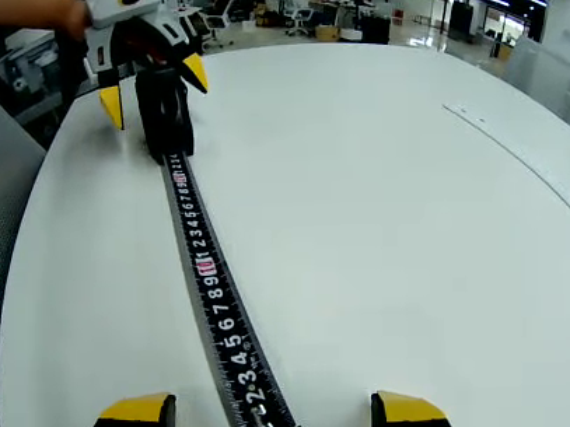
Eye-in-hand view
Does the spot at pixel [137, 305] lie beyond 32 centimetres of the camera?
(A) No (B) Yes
A
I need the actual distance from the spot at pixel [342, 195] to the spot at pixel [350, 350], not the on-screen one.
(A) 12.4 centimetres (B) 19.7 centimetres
A
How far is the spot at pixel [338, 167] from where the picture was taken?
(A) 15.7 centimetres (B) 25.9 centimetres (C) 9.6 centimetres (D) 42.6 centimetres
B
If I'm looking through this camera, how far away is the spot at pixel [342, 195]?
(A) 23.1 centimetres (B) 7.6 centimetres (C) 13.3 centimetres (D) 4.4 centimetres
A
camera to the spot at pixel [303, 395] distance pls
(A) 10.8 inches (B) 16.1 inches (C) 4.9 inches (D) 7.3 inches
C
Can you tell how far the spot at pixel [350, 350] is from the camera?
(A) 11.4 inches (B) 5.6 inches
B
